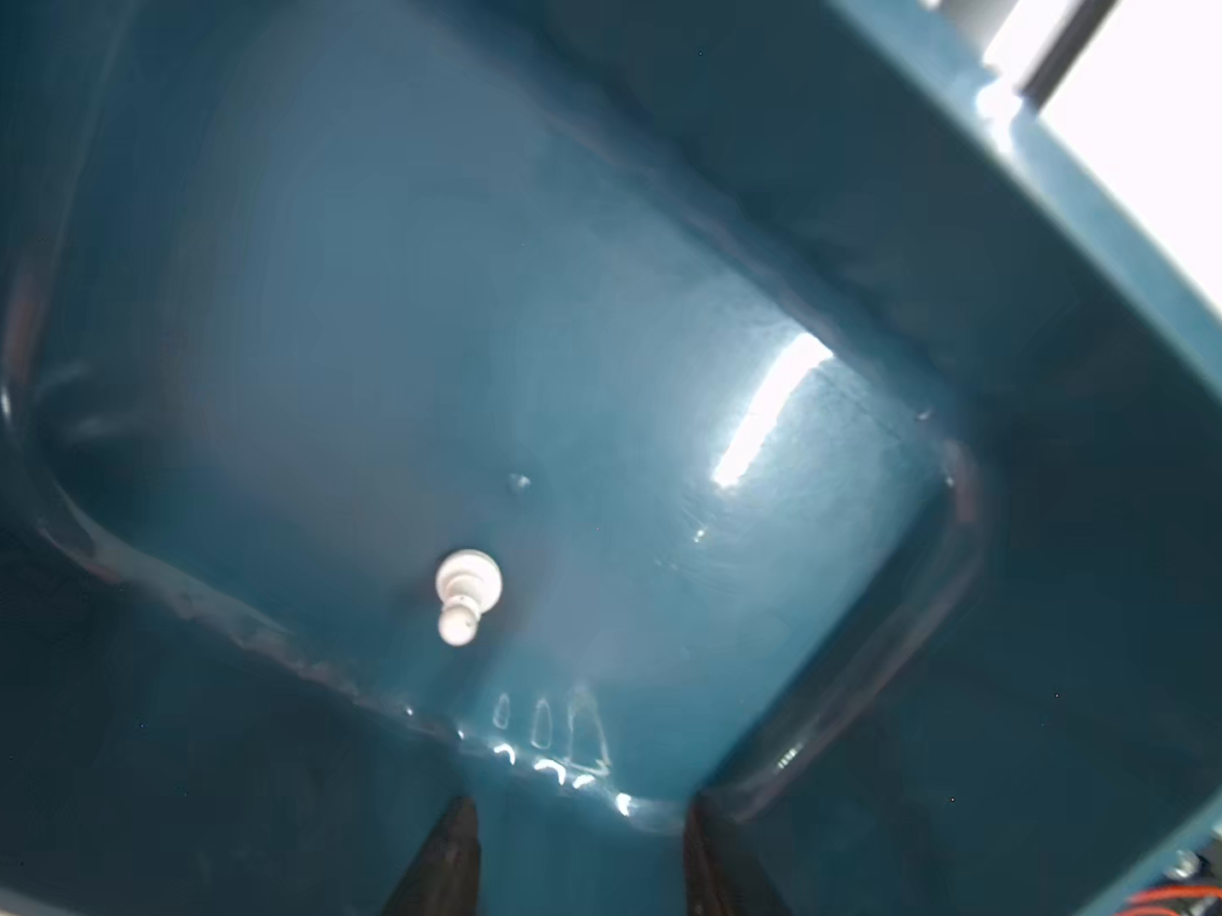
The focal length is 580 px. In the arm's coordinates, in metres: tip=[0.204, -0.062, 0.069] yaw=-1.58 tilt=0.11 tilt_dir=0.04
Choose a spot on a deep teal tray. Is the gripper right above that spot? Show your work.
Deep teal tray: pixel (1085, 358)
Where the gripper would land: (570, 625)
Gap right in the image ~ 0.074 m
Gap up in the image ~ 0.071 m
Image right, in the arm's axes = (cos(yaw), sin(yaw)) = (cos(-1.58), sin(-1.58)) = (-0.009, -1.000)
Image up, in the arm's axes = (-sin(yaw), cos(yaw)) = (1.000, -0.009)
Move = gap right * image right + gap up * image up = 0.074 * (-0.009, -1.000) + 0.071 * (1.000, -0.009) = (0.070, -0.075) m
Goal = tip + move = (0.204, -0.062) + (0.070, -0.075) = (0.274, -0.137) m
Length of the move = sqrt(0.070**2 + (-0.075)**2) = 0.103 m
Lined up (within 0.02 m)? 0.103 >= 0.02, so no
